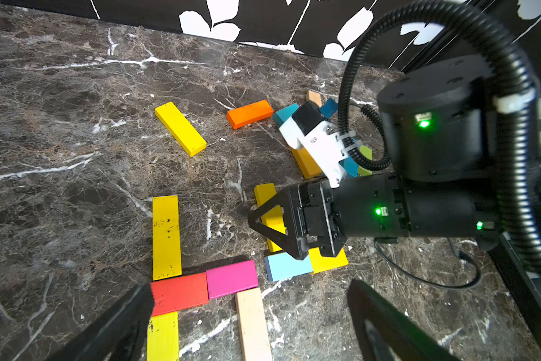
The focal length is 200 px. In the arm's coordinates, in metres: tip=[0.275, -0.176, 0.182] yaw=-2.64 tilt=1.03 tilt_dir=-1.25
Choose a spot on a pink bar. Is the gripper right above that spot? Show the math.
Pink bar: at (231, 279)
Where the gripper would land: (207, 297)
Gap right in the image: about 0.026 m
Gap up in the image: about 0.019 m
Image right, in the arm's axes = (cos(yaw), sin(yaw)) = (cos(-2.64), sin(-2.64)) = (-0.877, -0.481)
Image up, in the arm's axes = (-sin(yaw), cos(yaw)) = (0.481, -0.877)
Move = gap right * image right + gap up * image up = 0.026 * (-0.877, -0.481) + 0.019 * (0.481, -0.877) = (-0.014, -0.029) m
New position = tip + move = (0.275, -0.176) + (-0.014, -0.029) = (0.261, -0.205) m
Length of the move = sqrt((-0.014)^2 + (-0.029)^2) = 0.032 m
Lined up (within 0.02 m)? 0.032 >= 0.02, so no
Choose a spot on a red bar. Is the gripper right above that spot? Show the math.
Red bar: at (181, 292)
Where the gripper would land: (207, 297)
Gap right in the image: about -0.028 m
Gap up in the image: about 0.005 m
Image right, in the arm's axes = (cos(yaw), sin(yaw)) = (cos(-2.64), sin(-2.64)) = (-0.877, -0.481)
Image up, in the arm's axes = (-sin(yaw), cos(yaw)) = (0.481, -0.877)
Move = gap right * image right + gap up * image up = -0.028 * (-0.877, -0.481) + 0.005 * (0.481, -0.877) = (0.027, 0.009) m
New position = tip + move = (0.275, -0.176) + (0.027, 0.009) = (0.302, -0.167) m
Length of the move = sqrt(0.027^2 + 0.009^2) = 0.028 m
Lined up (within 0.02 m)? 0.028 >= 0.02, so no
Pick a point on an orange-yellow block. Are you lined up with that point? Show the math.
Orange-yellow block: at (243, 115)
Where the gripper would land: (207, 297)
Gap right in the image: about 0.038 m
Gap up in the image: about 0.263 m
Image right, in the arm's axes = (cos(yaw), sin(yaw)) = (cos(-2.64), sin(-2.64)) = (-0.877, -0.481)
Image up, in the arm's axes = (-sin(yaw), cos(yaw)) = (0.481, -0.877)
Move = gap right * image right + gap up * image up = 0.038 * (-0.877, -0.481) + 0.263 * (0.481, -0.877) = (0.093, -0.249) m
New position = tip + move = (0.275, -0.176) + (0.093, -0.249) = (0.368, -0.425) m
Length of the move = sqrt(0.093^2 + (-0.249)^2) = 0.266 m
Lined up (within 0.02 m)? 0.266 >= 0.02, so no
